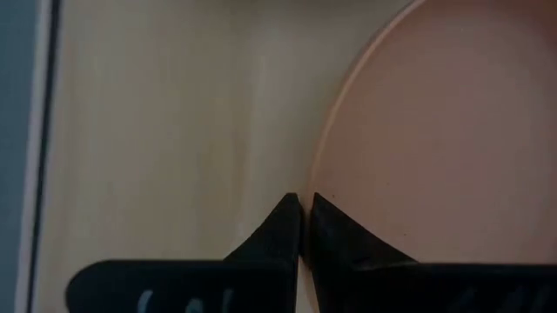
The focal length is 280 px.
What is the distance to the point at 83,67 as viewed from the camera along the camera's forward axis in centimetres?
14.9

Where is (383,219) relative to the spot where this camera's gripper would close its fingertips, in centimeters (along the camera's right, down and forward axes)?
(4.0, 1.0, 2.7)

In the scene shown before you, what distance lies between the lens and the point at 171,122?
154 mm

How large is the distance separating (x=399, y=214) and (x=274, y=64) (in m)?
0.103

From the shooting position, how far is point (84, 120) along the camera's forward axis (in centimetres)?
15.0

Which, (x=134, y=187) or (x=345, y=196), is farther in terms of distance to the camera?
(x=134, y=187)

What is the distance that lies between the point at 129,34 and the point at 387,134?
0.471 ft

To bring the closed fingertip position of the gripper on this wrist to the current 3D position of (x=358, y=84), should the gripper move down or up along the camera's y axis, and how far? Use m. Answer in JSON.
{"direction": "up", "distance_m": 0.051}

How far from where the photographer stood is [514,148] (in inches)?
5.93

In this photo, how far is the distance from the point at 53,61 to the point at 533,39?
24.6 cm

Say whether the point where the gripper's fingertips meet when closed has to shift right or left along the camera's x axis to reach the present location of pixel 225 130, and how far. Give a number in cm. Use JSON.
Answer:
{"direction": "left", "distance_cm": 4.1}

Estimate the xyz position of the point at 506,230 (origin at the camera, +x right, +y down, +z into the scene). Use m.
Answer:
(0.127, 0.040, 0.156)

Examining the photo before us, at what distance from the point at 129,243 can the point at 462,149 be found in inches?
7.31

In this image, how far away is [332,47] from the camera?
157mm

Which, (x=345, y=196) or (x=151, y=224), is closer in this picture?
(x=345, y=196)

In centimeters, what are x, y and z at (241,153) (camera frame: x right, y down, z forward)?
(-2.2, -0.3, 15.8)

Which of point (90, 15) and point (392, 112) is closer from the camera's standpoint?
point (392, 112)

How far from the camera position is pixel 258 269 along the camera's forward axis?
36mm

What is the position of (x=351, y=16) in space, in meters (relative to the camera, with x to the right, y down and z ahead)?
(0.039, -0.080, 0.156)

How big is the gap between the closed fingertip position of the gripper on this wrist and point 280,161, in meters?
0.054

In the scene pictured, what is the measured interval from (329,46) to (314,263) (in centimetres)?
11.8

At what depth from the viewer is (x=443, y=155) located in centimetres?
14.2

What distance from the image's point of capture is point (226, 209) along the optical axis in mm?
160

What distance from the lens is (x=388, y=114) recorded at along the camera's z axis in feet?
0.423

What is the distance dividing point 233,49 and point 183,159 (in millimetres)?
67
